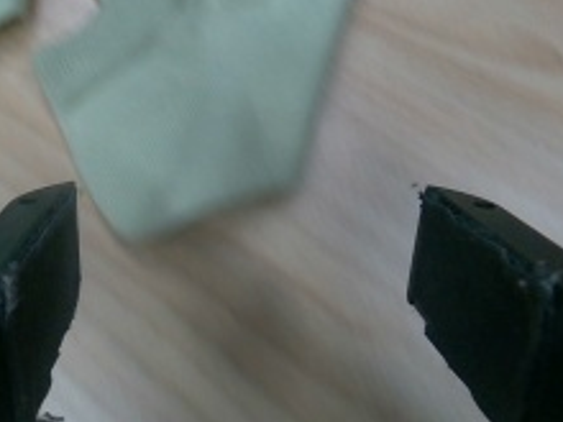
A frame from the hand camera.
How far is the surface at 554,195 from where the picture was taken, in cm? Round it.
16 centimetres

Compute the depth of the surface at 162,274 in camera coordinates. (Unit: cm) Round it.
14 centimetres

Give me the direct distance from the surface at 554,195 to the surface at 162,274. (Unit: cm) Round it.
11 centimetres

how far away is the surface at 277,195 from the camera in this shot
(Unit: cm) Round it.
15 centimetres

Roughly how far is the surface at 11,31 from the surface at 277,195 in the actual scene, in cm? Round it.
9 centimetres

